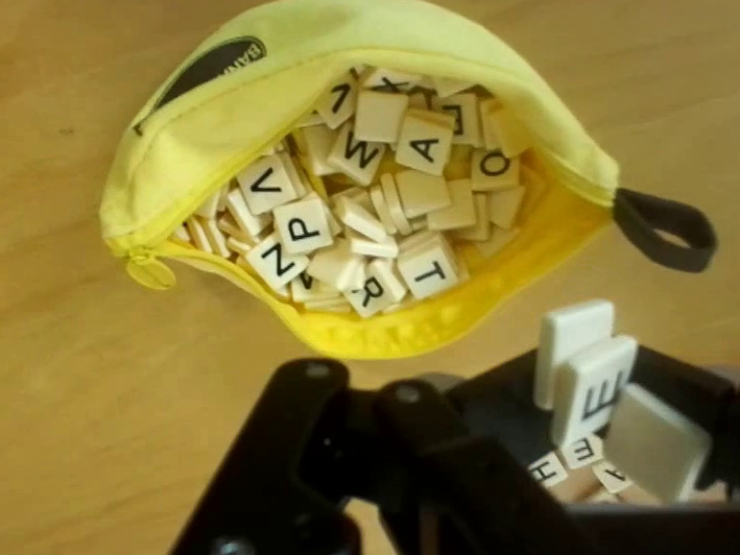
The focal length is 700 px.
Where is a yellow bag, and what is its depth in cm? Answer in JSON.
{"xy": [257, 74], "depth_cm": 22.4}
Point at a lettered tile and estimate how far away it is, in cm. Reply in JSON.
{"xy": [594, 374], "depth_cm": 13.0}
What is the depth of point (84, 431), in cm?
32.7
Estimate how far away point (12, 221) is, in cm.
29.0
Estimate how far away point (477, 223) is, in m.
0.277
